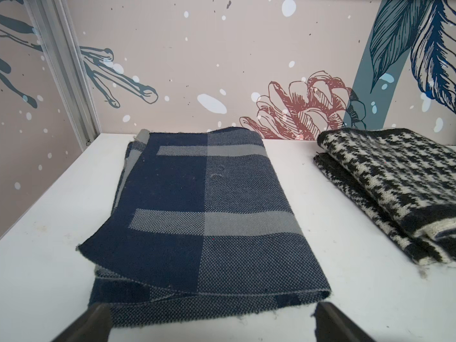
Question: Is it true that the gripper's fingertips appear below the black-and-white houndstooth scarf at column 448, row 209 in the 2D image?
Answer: Yes.

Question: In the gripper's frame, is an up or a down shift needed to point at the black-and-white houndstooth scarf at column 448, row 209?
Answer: In the end effector's frame, pointing straight at the black-and-white houndstooth scarf at column 448, row 209 requires the gripper to move down.

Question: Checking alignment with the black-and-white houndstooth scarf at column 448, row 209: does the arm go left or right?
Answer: For alignment with the black-and-white houndstooth scarf at column 448, row 209, the direction of travel is right.

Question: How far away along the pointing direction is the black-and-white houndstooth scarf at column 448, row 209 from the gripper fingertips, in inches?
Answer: The axial distance from the jaws to the black-and-white houndstooth scarf at column 448, row 209 is 4.7 in.

